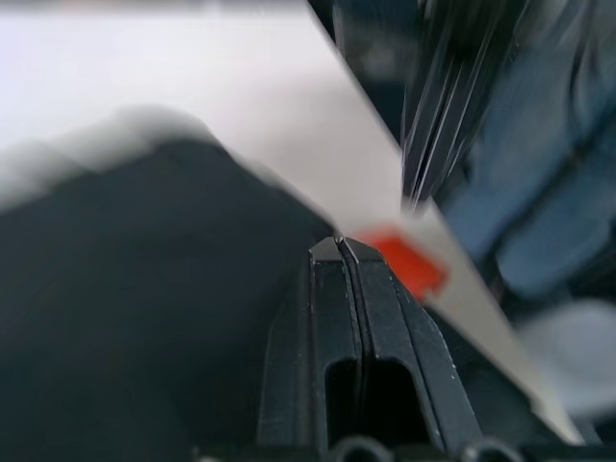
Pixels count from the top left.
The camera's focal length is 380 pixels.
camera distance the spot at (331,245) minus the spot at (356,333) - 21mm.
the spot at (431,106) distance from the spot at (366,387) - 110mm.
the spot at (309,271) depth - 74mm.
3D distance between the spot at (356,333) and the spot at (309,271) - 17mm.
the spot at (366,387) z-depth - 60mm.
